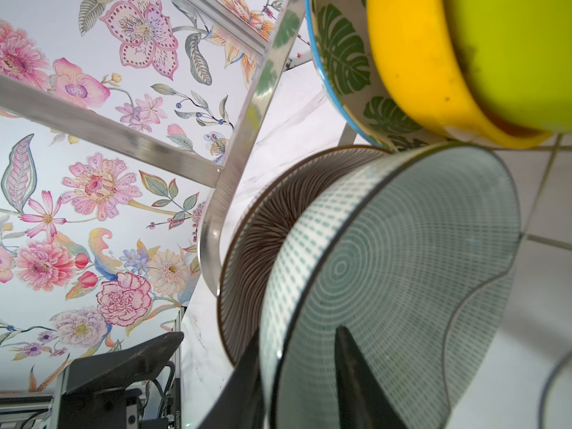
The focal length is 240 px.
nearer item, the surface at 16,35 vs the surface at 457,114 - the surface at 457,114
nearer item, the surface at 38,84 vs the surface at 553,389 - the surface at 553,389
nearer item, the surface at 215,192 vs the surface at 72,155 - the surface at 215,192
the surface at 186,345 depth - 23.9 in
true distance the surface at 38,84 to the surface at 72,155 - 5.4 in
est. distance the surface at 16,35 to the surface at 186,345 - 27.0 in
